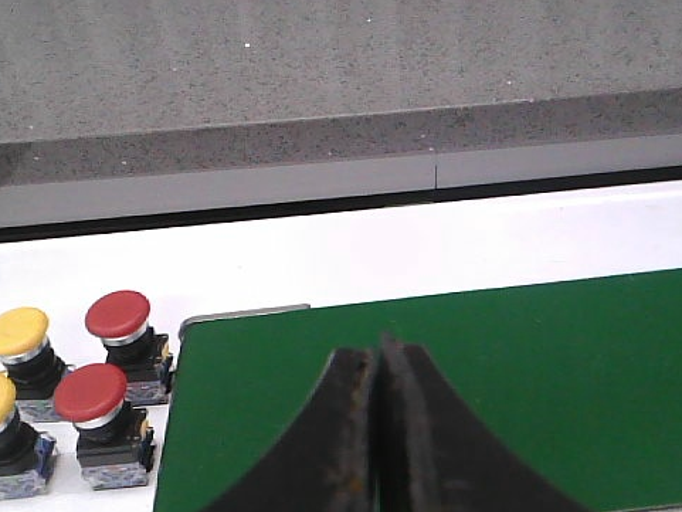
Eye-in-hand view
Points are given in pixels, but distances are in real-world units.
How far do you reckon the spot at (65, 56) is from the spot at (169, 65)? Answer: ~11.4 centimetres
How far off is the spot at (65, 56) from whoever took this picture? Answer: ~68.1 centimetres
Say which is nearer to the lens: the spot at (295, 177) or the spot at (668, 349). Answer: the spot at (668, 349)
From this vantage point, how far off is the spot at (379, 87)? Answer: ~58.3 centimetres
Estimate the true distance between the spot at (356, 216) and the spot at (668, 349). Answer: ~29.6 centimetres
